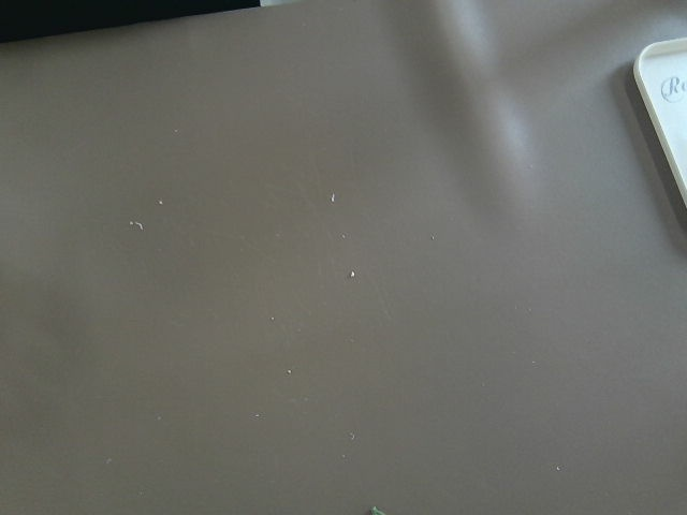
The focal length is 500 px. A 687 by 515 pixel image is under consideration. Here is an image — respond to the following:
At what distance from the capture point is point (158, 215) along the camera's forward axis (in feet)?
1.355

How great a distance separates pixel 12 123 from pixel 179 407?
0.899ft

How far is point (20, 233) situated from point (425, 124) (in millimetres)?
353

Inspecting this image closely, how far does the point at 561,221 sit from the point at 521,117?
0.105m

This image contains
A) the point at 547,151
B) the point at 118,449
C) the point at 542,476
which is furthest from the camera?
the point at 547,151

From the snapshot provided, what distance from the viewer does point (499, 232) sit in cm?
44.4

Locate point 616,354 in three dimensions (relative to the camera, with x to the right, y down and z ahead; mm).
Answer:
(237, 82, 434)

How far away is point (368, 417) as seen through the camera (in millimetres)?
399

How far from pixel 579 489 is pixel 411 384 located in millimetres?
162

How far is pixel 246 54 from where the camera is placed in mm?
451

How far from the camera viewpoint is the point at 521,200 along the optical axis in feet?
1.484

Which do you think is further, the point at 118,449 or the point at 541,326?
the point at 541,326

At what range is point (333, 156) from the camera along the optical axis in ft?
1.445

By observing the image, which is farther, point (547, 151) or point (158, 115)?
point (547, 151)

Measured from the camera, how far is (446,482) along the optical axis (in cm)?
39.6

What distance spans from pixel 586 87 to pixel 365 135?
0.226 metres

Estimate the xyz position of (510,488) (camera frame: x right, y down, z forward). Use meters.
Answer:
(0.134, 0.184, 0.401)

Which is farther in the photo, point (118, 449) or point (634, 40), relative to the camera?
point (634, 40)

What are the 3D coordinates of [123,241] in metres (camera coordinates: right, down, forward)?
(-0.179, -0.015, 0.405)

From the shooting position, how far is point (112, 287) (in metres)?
0.397

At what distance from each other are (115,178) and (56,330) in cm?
13.0

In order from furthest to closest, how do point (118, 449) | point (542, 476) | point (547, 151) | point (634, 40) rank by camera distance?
point (634, 40)
point (547, 151)
point (542, 476)
point (118, 449)

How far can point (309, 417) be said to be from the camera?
39.4 centimetres
